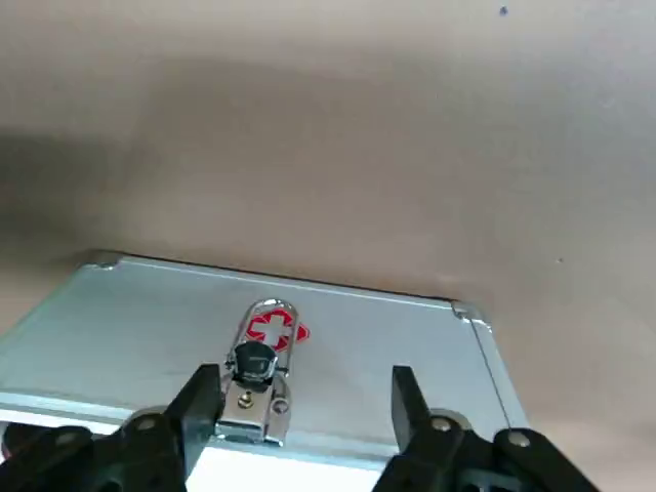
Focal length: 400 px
The approach-axis offset between the TCP and the red cross emblem is 4.3 centimeters.
Relative to my fingers, the red cross emblem is on my left.
